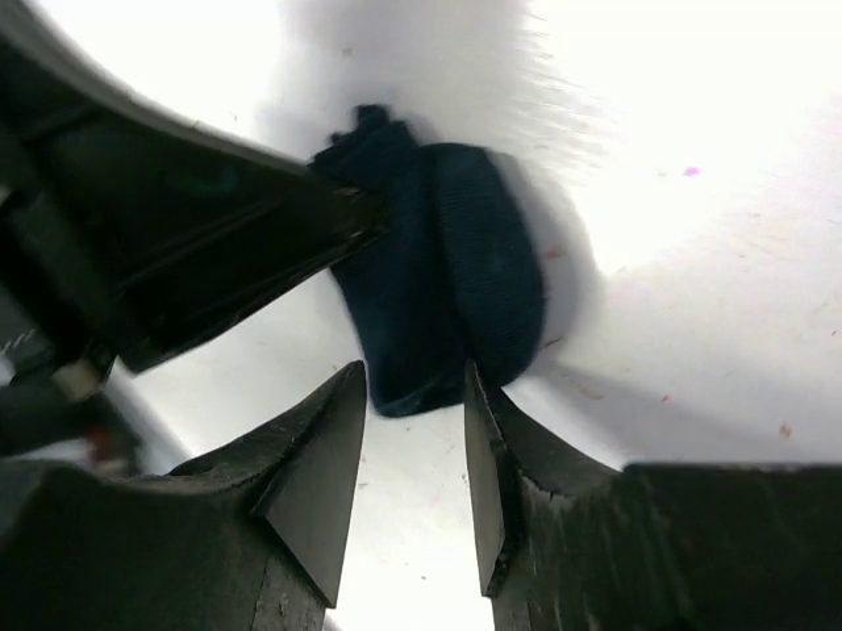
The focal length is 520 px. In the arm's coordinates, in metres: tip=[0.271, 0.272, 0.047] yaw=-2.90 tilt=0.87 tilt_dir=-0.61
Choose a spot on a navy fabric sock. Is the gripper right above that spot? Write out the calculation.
Navy fabric sock: pixel (392, 285)
Where the gripper would land: (450, 359)
Offset right in the picture ≈ -0.019 m
Offset up in the picture ≈ 0.021 m
Picture right, in the arm's axes = (cos(yaw), sin(yaw)) = (cos(-2.90), sin(-2.90)) = (-0.971, -0.239)
Picture up, in the arm's axes = (-sin(yaw), cos(yaw)) = (0.239, -0.971)
Move = offset right × picture right + offset up × picture up = -0.019 × (-0.971, -0.239) + 0.021 × (0.239, -0.971) = (0.023, -0.016) m
Target = tip + move = (0.271, 0.272) + (0.023, -0.016) = (0.294, 0.256) m
Distance to move = √(0.023² + (-0.016)²) = 0.028 m
Lined up (within 0.02 m)? 0.028 ≥ 0.02, so no
